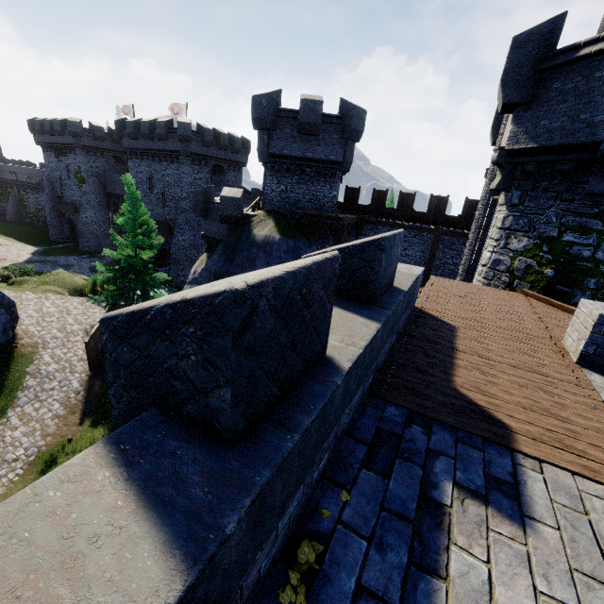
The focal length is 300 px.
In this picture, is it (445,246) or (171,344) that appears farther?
(445,246)

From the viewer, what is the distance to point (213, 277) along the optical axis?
1977cm

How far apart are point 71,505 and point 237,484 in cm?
74

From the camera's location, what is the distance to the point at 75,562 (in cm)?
118

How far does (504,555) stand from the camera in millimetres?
2352

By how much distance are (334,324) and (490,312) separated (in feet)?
19.9

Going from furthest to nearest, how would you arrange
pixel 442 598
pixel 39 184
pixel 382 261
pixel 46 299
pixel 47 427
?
pixel 39 184 → pixel 46 299 → pixel 47 427 → pixel 382 261 → pixel 442 598

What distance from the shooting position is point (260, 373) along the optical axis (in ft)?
5.94

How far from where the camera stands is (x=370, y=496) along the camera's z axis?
8.84 feet

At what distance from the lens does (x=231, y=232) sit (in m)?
20.8

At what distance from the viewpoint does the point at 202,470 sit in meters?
1.61

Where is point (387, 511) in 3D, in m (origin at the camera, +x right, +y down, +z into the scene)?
(0.73, 1.79, 2.58)

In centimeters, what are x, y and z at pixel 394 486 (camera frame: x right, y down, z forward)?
(86, 172, 281)

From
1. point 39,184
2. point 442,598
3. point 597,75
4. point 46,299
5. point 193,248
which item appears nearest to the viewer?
point 442,598

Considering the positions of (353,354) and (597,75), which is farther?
(597,75)

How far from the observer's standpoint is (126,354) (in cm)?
204

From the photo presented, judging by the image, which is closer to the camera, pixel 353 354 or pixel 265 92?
pixel 353 354

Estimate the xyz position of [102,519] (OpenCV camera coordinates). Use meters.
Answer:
(-0.88, 0.96, 1.33)

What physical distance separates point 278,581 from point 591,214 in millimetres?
11581

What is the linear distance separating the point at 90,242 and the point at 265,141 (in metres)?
38.6

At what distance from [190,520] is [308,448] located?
929 mm

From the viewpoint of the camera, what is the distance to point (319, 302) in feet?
7.79

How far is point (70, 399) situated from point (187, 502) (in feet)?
63.3
